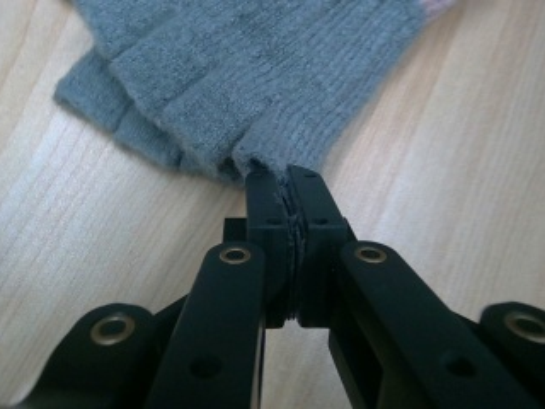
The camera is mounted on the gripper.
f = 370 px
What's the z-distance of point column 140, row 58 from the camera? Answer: 11.3 centimeters
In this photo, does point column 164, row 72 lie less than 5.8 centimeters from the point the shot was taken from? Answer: no
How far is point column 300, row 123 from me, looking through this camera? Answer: 11.9 centimeters
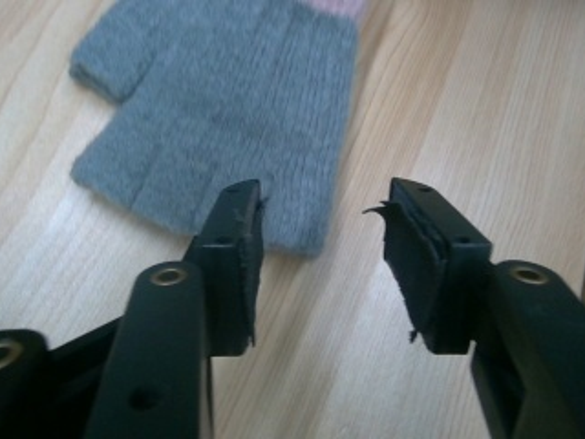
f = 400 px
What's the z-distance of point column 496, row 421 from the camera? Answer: 6.9 centimeters
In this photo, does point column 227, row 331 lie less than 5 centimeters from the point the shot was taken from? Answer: no
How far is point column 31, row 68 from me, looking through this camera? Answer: 16.4 centimeters
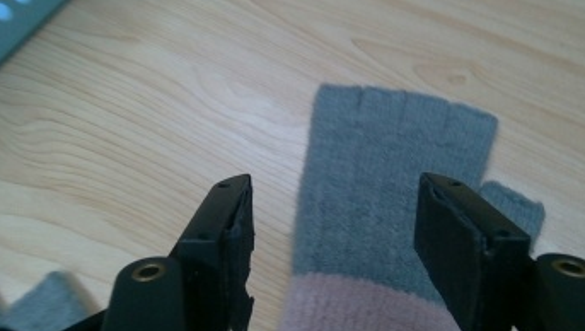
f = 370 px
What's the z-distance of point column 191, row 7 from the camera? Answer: 23.6 centimeters
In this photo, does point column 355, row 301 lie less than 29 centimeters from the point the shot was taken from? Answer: yes
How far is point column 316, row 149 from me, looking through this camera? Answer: 18.6 centimeters
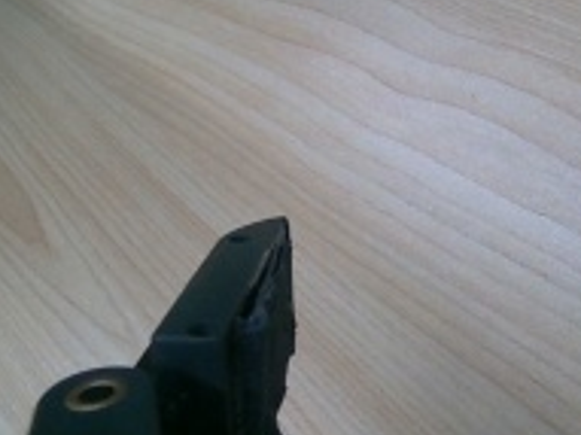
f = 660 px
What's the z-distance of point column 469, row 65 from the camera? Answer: 20.0 centimeters
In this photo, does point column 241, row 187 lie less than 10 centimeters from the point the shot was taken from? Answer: no
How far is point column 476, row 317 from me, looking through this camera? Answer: 16.3 centimeters
